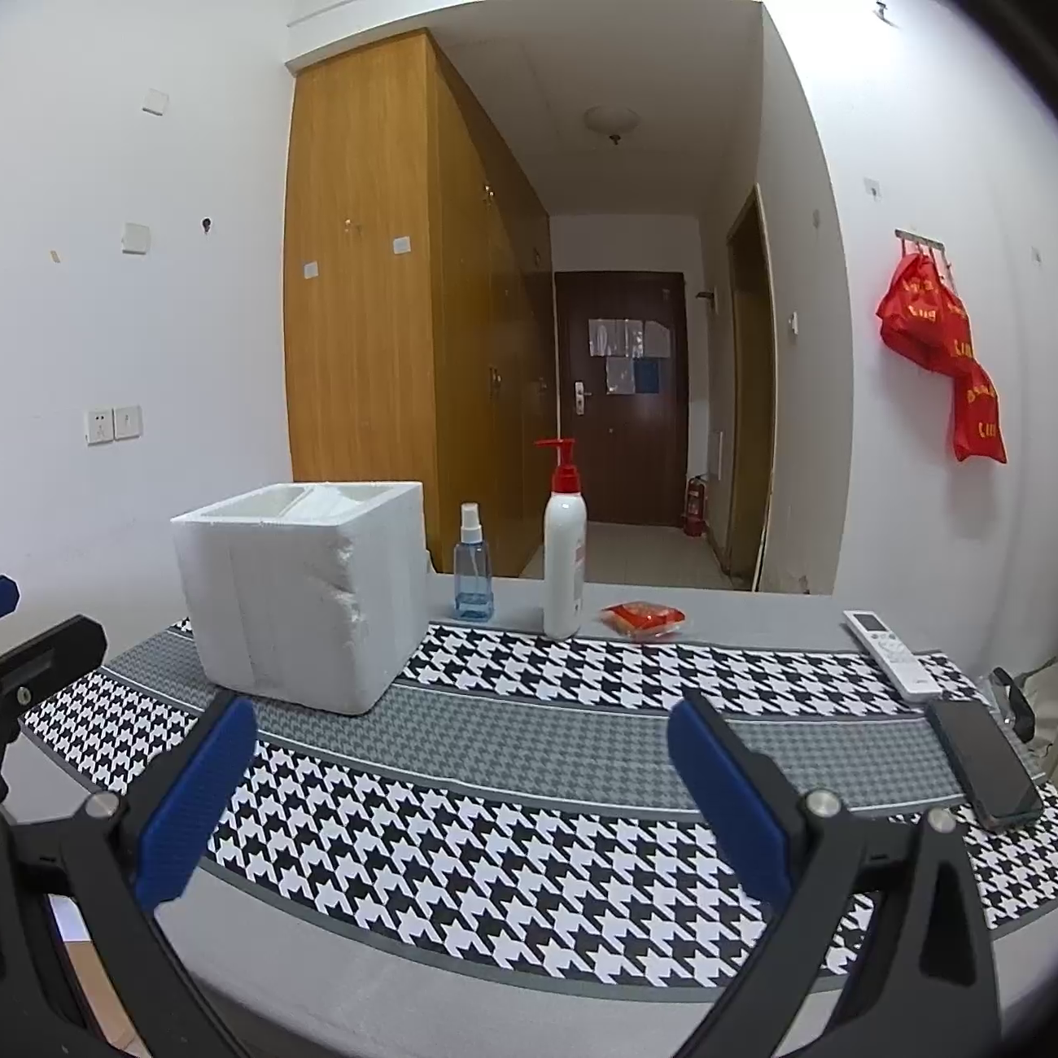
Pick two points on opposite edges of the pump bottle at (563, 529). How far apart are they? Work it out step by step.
Real size ≈ 20.0 cm
Edge pixels: (561, 437), (566, 637)
Apparent size = √((566 − 561)² + (637 − 437)²) = 200 px
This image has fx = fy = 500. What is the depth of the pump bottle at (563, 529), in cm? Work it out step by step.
Distance from the camera = focal length × real size / apparent size = 500 × 20.0 / 200 = 50.0 cm
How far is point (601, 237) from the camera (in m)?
3.271
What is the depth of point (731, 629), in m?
0.489
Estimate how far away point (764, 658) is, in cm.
42.2
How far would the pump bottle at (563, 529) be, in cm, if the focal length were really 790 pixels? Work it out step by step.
Distance from the camera = focal length × real size / apparent size = 790 × 20.0 / 200 = 79.0 cm
